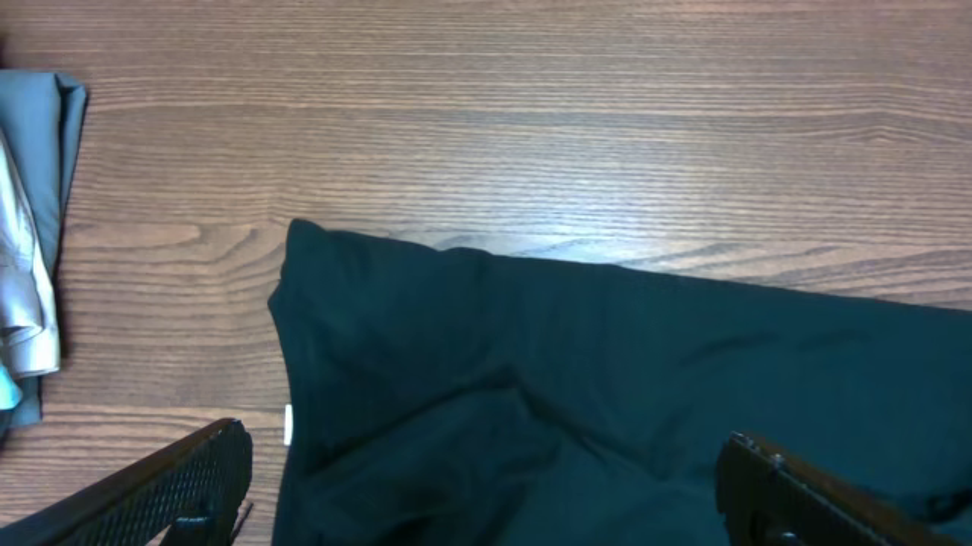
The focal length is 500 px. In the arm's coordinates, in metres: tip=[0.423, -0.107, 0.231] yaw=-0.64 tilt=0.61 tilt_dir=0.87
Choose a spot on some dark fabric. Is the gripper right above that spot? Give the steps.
Dark fabric: pixel (524, 392)
Going straight down, the gripper lands at: (472, 379)
Gap right in the image: about 0.035 m
Gap up in the image: about -0.008 m
Image right, in the arm's axes = (cos(yaw), sin(yaw)) = (cos(-0.64), sin(-0.64)) = (0.802, -0.597)
Image up, in the arm's axes = (-sin(yaw), cos(yaw)) = (0.597, 0.802)
Move = gap right * image right + gap up * image up = 0.035 * (0.802, -0.597) + (-0.008) * (0.597, 0.802) = (0.023, -0.027) m
New position = tip + move = (0.423, -0.107) + (0.023, -0.027) = (0.446, -0.134) m
Distance to move = sqrt(0.023^2 + (-0.027)^2) = 0.035 m
Lined up (within 0.02 m)? 0.035 >= 0.02, so no
